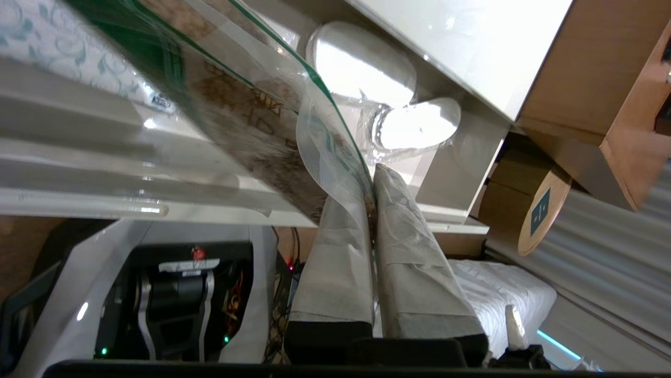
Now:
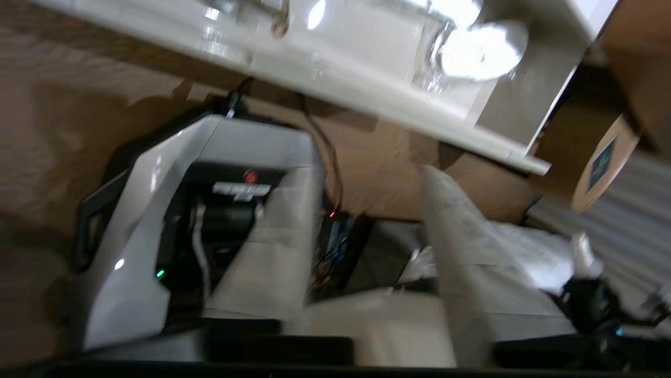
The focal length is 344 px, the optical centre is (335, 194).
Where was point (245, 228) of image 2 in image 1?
[196, 299]
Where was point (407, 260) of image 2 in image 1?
hidden
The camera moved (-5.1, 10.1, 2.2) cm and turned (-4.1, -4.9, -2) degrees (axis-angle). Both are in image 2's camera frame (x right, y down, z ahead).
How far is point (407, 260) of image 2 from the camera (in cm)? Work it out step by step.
Match in image 1: hidden, so can't triangulate
Estimated depth ≈ 119.1 cm
